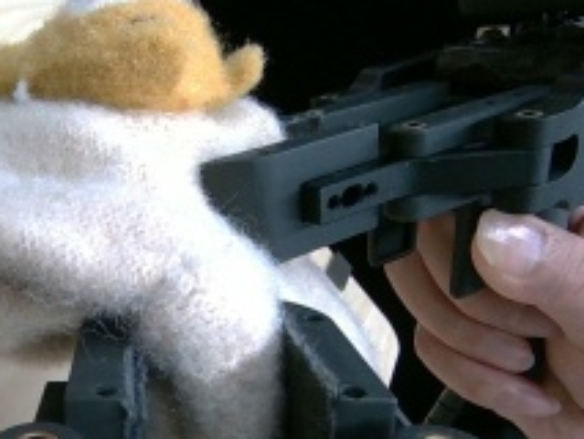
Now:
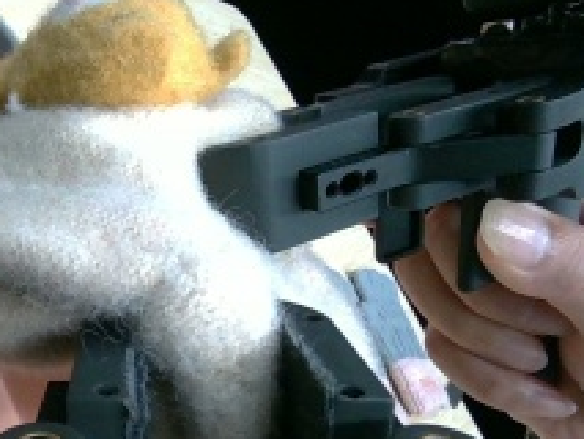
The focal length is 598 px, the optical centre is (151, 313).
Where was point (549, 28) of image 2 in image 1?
moved
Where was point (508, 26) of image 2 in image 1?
moved
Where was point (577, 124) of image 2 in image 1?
moved
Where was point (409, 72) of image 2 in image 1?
moved
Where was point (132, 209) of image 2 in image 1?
moved
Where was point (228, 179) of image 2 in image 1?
moved
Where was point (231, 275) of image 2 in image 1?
moved
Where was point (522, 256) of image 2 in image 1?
moved
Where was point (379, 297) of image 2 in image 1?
hidden
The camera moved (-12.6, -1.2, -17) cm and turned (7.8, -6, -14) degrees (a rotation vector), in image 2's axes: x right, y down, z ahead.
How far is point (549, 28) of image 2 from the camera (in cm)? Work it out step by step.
Match in image 1: it moved, so can't triangulate
Depth ≈ 16.0 cm
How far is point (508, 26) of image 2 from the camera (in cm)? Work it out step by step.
Match in image 1: it moved, so can't triangulate
Depth ≈ 17.2 cm
